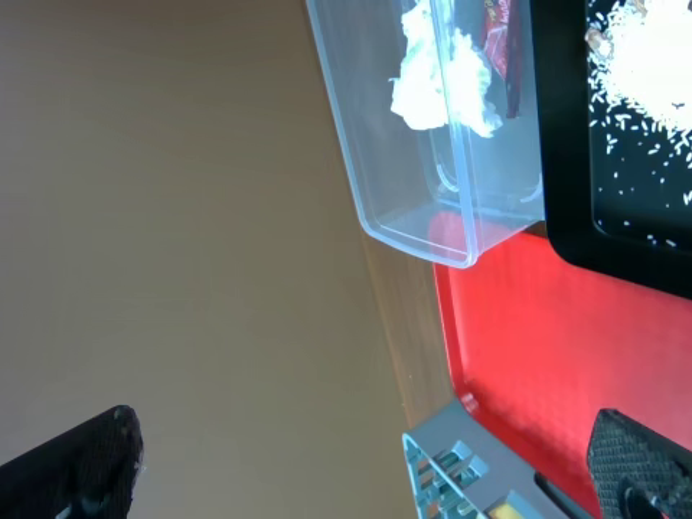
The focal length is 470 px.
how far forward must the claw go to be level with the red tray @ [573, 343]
0.288m

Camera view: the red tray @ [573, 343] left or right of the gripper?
right

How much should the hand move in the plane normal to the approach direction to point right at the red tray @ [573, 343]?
right 0.190m and down 0.180m

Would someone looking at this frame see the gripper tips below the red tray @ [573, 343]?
yes

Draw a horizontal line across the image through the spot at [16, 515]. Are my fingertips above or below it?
above

